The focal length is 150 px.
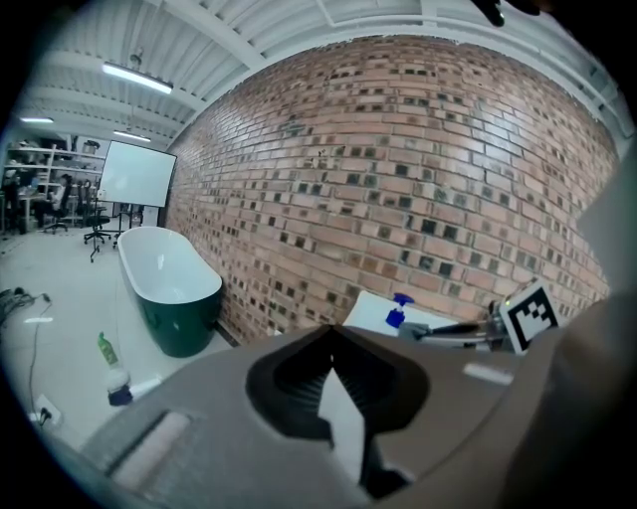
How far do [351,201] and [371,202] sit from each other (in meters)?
0.075

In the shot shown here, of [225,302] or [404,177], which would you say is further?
[225,302]

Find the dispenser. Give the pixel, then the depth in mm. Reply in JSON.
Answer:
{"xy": [397, 311], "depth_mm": 225}

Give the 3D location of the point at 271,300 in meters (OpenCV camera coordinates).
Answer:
(-0.263, 0.242, 0.728)

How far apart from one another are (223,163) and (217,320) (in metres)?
1.200

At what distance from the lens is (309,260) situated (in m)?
0.628

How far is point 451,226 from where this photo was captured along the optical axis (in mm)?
403

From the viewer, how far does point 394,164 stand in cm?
46.6

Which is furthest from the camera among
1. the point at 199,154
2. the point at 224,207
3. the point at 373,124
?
the point at 199,154

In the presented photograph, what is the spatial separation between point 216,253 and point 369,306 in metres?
1.034

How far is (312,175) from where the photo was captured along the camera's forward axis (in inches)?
23.83

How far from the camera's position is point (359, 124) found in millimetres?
504

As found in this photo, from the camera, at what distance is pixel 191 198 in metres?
1.151

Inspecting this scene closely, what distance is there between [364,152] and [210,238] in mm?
1140

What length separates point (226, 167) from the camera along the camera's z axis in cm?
88.0

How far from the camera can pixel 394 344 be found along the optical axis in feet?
0.238

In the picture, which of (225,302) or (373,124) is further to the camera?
(225,302)

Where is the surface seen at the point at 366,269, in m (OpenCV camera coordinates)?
(0.161, 0.059, 0.531)
